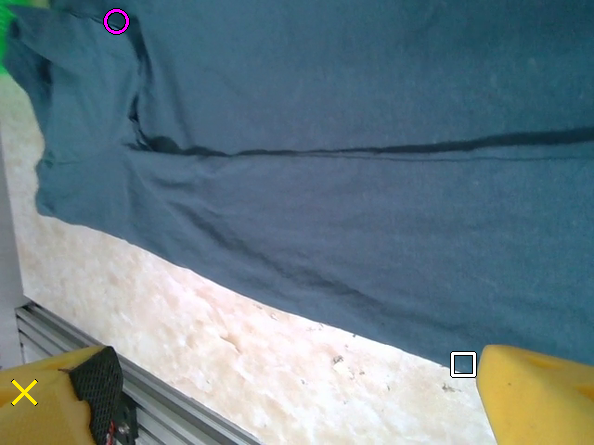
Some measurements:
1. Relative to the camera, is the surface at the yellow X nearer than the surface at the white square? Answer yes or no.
Yes
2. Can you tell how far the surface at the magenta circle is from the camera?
About 32.7 centimetres
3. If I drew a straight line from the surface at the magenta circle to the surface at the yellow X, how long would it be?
About 35.5 centimetres
